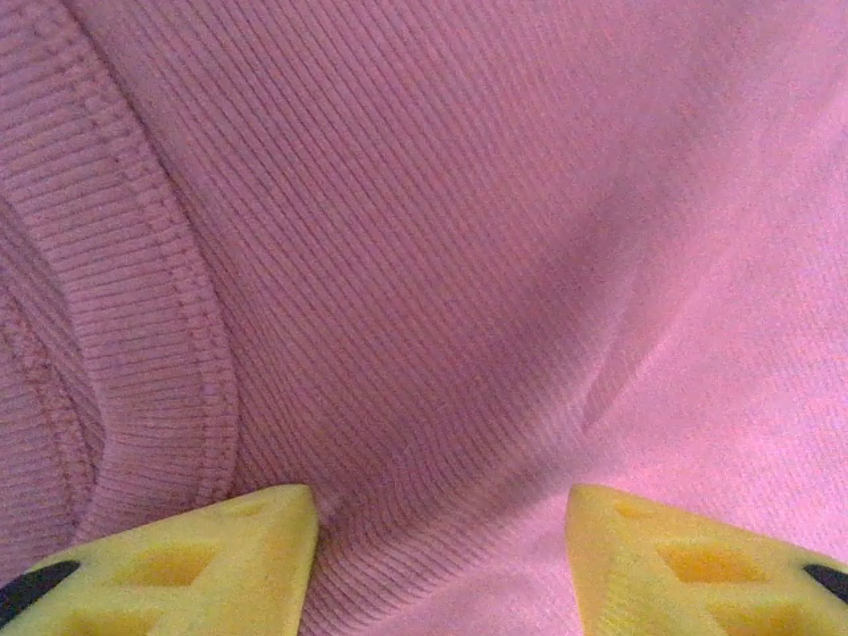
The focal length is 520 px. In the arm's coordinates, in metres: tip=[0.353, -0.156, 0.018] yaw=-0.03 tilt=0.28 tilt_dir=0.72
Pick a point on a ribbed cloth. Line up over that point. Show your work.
Ribbed cloth: pixel (467, 257)
Spot straight below the gripper: (437, 514)
Gap right in the picture ≈ 0.006 m
Gap up in the picture ≈ 0.046 m
Picture right, in the arm's axes = (cos(yaw), sin(yaw)) = (cos(-0.03), sin(-0.03)) = (1.000, -0.030)
Picture up, in the arm's axes = (-sin(yaw), cos(yaw)) = (0.030, 1.000)
Move = gap right · picture right + gap up · picture up = 0.006 · (1.000, -0.030) + 0.046 · (0.030, 1.000) = (0.007, 0.046) m
Goal = tip + move = (0.353, -0.156) + (0.007, 0.046) = (0.360, -0.110) m
Length of the move = √(0.007² + 0.046²) = 0.047 m
Lined up to begin with (within 0.02 m)? 0.047 ≥ 0.02, so no
